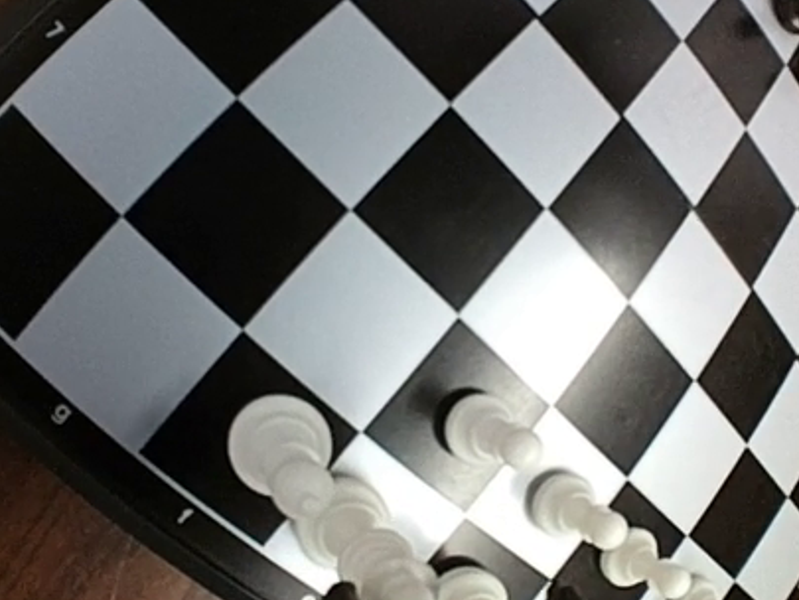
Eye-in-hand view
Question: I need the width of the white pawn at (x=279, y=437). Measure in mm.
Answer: 19 millimeters

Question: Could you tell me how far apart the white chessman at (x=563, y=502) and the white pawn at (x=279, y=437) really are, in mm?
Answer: 65 millimeters

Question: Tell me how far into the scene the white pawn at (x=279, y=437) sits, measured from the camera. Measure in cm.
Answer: 11.8 centimeters

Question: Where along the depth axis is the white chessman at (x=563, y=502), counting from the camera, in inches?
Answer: 5.6 inches

